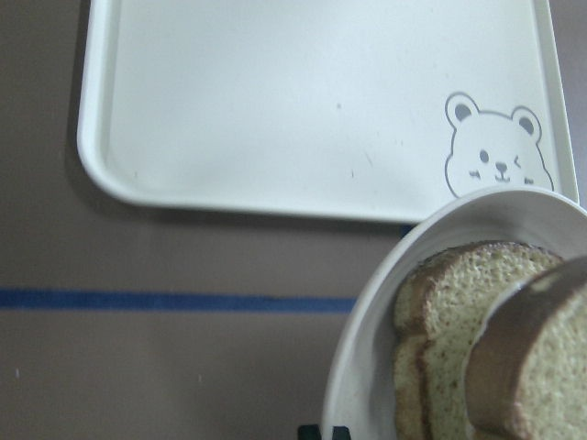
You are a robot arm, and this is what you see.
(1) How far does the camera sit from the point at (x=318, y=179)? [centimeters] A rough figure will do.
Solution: 27 cm
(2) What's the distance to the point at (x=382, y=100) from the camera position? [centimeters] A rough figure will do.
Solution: 30 cm
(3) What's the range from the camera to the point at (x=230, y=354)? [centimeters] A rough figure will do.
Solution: 24 cm
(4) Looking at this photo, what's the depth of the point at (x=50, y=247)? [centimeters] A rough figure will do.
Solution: 22 cm
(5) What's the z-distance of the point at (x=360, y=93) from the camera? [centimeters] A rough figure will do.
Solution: 29 cm
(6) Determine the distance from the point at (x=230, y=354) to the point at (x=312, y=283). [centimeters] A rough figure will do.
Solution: 6 cm
